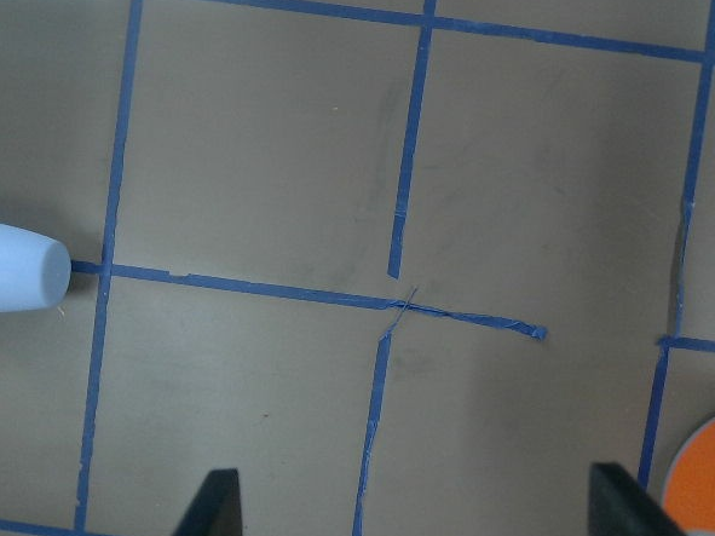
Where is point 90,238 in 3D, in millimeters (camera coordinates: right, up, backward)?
(-228, 25, -483)

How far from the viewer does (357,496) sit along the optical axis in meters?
0.48

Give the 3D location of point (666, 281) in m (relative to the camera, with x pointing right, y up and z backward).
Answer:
(0.260, -0.011, -0.468)

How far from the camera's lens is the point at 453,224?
1.549 ft

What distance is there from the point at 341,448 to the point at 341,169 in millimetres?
238

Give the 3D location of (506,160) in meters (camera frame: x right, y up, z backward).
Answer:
(0.124, 0.090, -0.469)

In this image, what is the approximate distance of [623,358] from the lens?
472 mm

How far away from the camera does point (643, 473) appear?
47.4cm

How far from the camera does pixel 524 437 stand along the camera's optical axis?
1.566 feet

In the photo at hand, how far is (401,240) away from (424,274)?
35 mm

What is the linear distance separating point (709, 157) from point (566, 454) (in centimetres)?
27.7

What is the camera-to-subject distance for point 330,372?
48.0 centimetres

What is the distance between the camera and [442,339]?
1.562 feet

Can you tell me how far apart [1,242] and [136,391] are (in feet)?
0.52

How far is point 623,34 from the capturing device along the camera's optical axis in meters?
0.46

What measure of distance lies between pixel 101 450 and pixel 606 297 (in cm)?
45.4

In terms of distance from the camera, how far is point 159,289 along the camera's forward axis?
1.582ft

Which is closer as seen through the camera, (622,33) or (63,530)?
(622,33)

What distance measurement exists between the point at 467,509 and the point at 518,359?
13.8 centimetres
